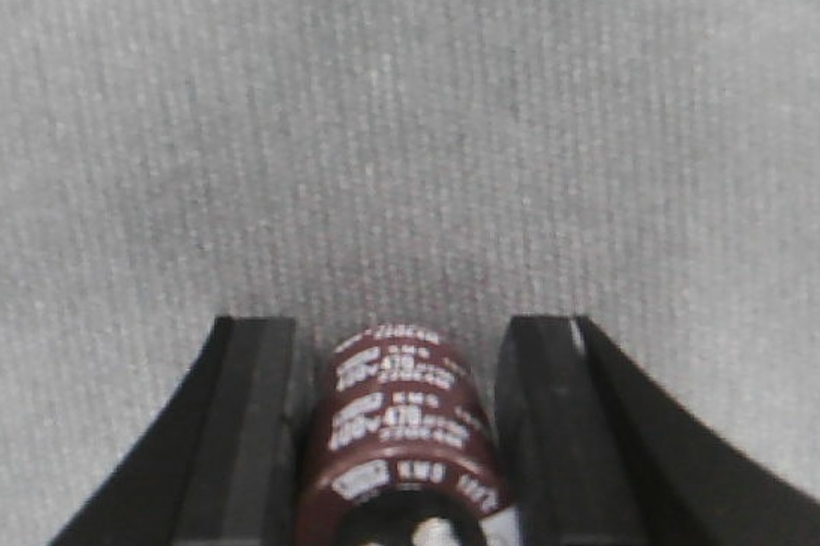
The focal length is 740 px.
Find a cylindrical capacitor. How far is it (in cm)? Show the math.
Position in the image: (404, 480)
Opposite edges: (309, 440), (490, 440)
Apparent size = 490 − 309 = 181 px
Actual size ≈ 2.3 cm
Distance from the camera = focal length × actual size ÷ apparent size = 740 × 2.3 ÷ 181 = 9.4 cm
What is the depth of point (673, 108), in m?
0.120
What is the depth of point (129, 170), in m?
0.120
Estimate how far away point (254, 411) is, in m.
0.087
